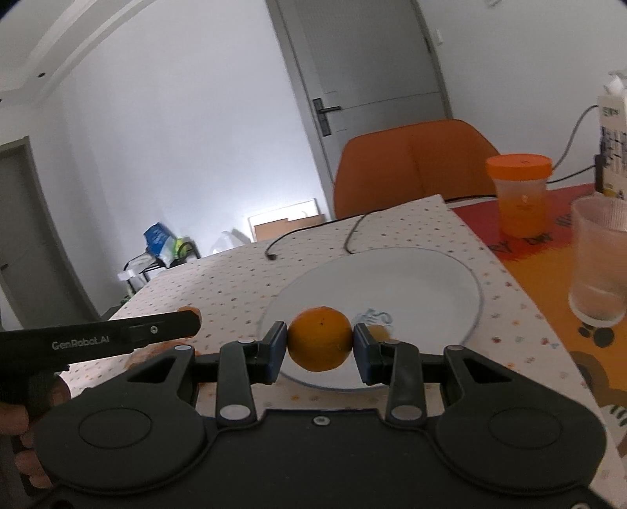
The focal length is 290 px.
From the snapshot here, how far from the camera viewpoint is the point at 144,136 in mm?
1682

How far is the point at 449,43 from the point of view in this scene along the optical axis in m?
1.11

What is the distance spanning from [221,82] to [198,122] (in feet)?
1.00

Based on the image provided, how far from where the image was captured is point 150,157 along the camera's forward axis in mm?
1749

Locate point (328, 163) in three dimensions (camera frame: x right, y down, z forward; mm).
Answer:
(40, -567, 1685)

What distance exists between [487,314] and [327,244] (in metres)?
0.31

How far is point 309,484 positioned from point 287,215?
1842mm

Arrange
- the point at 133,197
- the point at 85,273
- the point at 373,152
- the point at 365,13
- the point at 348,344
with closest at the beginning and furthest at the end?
the point at 348,344 < the point at 373,152 < the point at 365,13 < the point at 133,197 < the point at 85,273

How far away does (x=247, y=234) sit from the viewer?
192.0 cm

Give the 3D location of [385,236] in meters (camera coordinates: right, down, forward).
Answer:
(0.102, -0.036, 0.466)

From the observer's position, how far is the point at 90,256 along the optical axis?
2.13 m

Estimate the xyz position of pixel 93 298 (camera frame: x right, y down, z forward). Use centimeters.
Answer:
(-222.1, 38.5, 217.9)

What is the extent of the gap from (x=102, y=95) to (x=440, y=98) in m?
2.45

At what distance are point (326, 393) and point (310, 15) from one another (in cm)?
189.5

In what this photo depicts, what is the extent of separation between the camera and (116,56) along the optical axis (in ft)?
4.59

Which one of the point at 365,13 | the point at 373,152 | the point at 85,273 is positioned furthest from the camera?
the point at 85,273

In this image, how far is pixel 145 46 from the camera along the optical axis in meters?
1.39

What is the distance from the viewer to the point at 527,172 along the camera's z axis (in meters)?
0.30

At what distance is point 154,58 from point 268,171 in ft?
4.05

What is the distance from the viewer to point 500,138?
1.04 m

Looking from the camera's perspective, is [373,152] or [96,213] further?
[96,213]

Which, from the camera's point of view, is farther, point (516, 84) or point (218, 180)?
point (218, 180)

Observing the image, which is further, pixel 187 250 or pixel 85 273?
pixel 85 273
